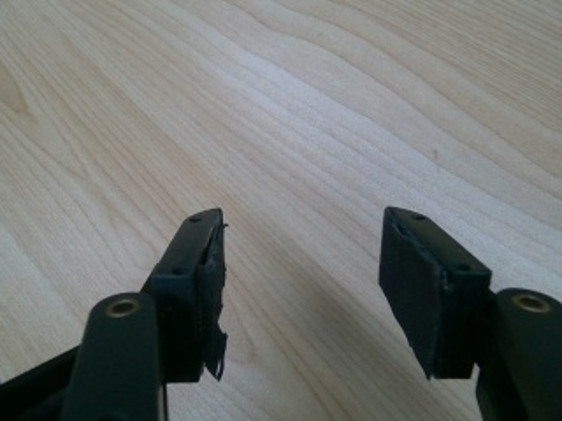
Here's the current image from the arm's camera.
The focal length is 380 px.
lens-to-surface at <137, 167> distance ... 160 millimetres
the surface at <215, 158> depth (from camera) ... 158 millimetres
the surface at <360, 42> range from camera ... 170 millimetres
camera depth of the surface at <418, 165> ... 149 millimetres
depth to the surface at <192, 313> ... 71 millimetres
